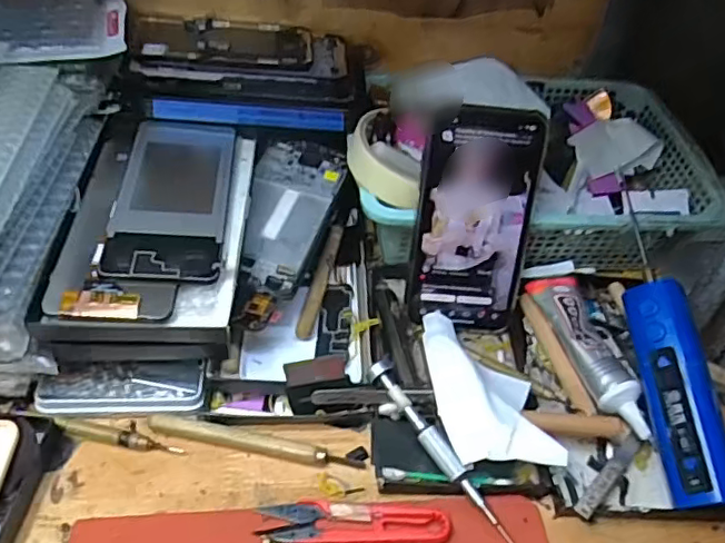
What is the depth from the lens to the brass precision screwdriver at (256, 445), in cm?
36.8
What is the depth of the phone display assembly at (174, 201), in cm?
41.2
